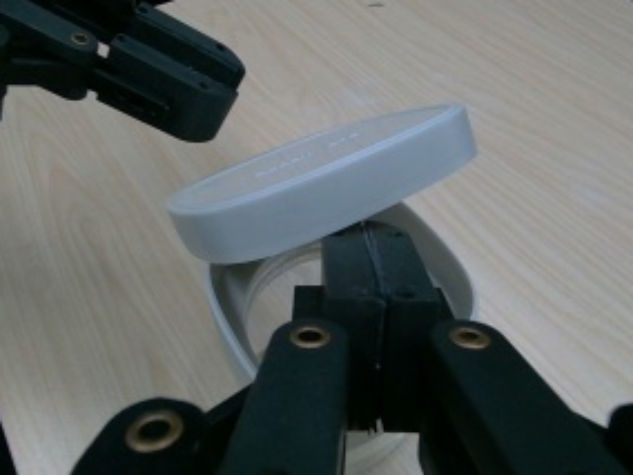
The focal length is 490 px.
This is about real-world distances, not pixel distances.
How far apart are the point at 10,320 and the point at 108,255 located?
0.06 metres

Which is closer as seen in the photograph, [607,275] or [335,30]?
[607,275]

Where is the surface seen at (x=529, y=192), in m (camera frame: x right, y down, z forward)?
(0.136, -0.029, 0.307)

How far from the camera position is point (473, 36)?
0.41m

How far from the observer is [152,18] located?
0.16 metres

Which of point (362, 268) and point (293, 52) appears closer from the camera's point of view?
point (362, 268)

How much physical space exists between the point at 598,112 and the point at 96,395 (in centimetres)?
37.9

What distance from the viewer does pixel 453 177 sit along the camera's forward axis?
12.36 inches

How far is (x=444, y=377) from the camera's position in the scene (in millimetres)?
66

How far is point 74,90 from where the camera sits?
0.494ft

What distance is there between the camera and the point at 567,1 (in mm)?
455

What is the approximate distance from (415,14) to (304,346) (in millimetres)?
435

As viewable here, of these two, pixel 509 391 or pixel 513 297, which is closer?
pixel 509 391

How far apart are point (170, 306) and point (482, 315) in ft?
0.54

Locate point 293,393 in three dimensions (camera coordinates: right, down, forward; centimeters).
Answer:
(-0.3, 1.9, 6.1)

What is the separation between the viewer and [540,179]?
0.32 m

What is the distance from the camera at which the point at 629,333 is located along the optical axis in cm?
25.1
